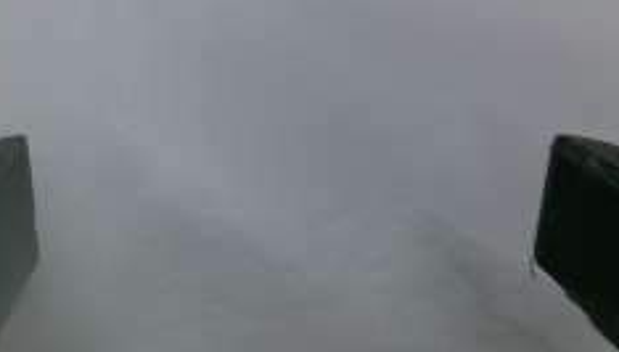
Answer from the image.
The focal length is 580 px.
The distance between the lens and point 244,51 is 13.7 cm.
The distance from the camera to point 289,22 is 14.2 cm.
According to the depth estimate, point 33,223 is 10.9 cm from the camera.
